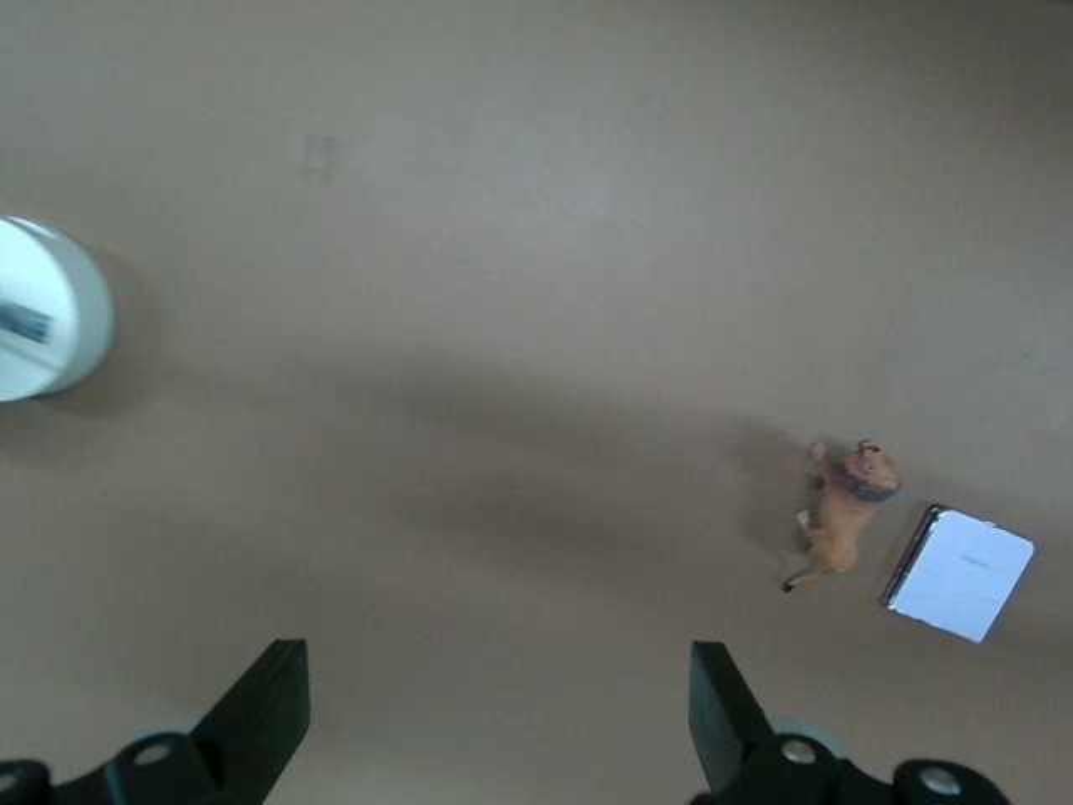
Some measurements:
Camera distance of the small white paper square?
(A) 47.1 cm
(B) 21.9 cm
A

Grasp planning: width of the small white paper square?
(A) 17.8 cm
(B) 8.3 cm
B

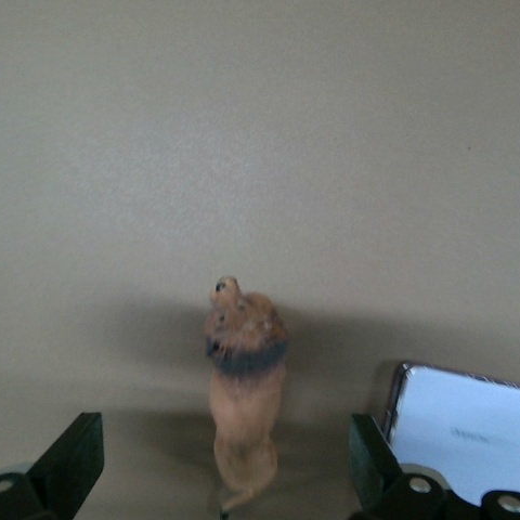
Camera distance of the orange-brown plush?
(A) 27.3 cm
(B) 51.4 cm
(C) 7.7 cm
(D) 14.5 cm
D

Grasp planning: width of the orange-brown plush?
(A) 2.9 cm
(B) 1.6 cm
A

